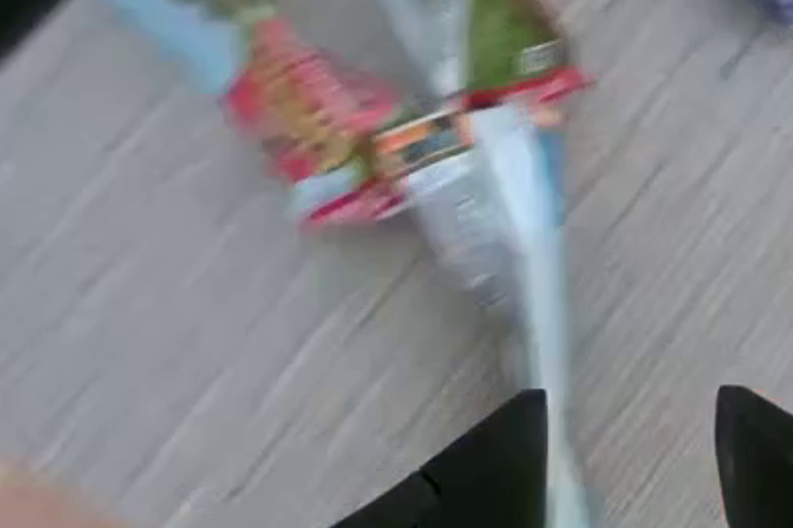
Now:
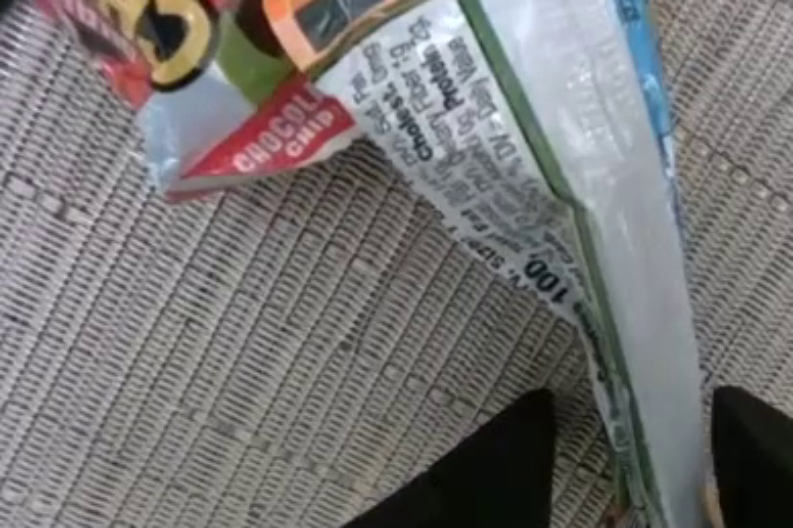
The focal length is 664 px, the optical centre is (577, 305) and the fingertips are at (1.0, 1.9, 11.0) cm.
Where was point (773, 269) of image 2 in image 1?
[623, 290]
